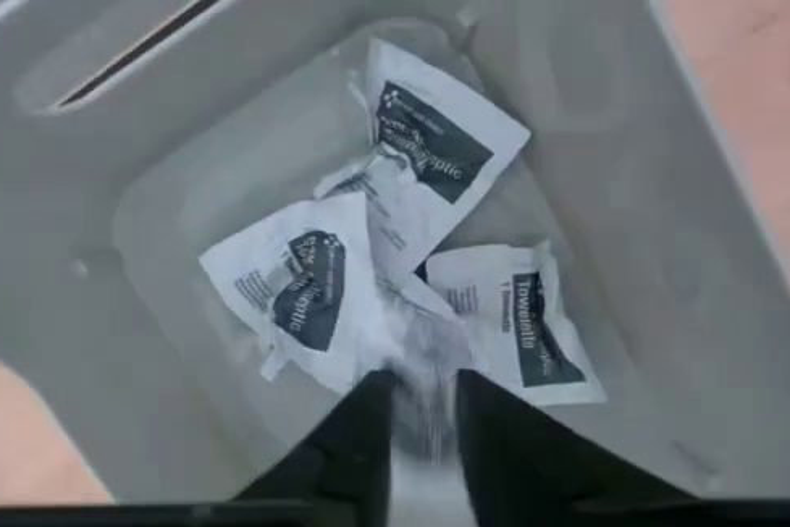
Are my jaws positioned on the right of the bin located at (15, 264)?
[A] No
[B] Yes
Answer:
[B]
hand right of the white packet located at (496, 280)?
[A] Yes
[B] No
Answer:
[B]
